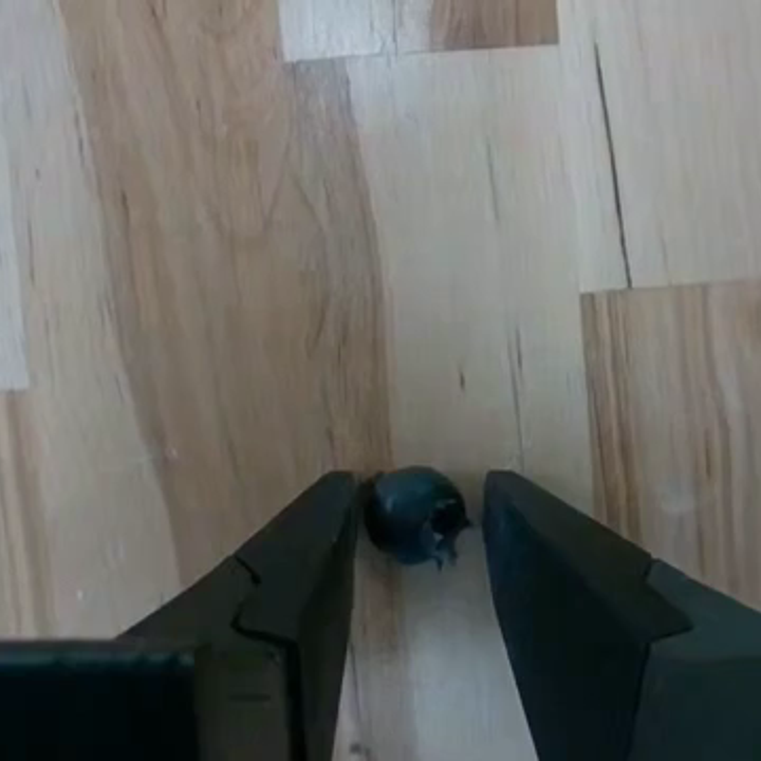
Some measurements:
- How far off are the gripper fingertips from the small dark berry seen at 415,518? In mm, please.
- 7 mm
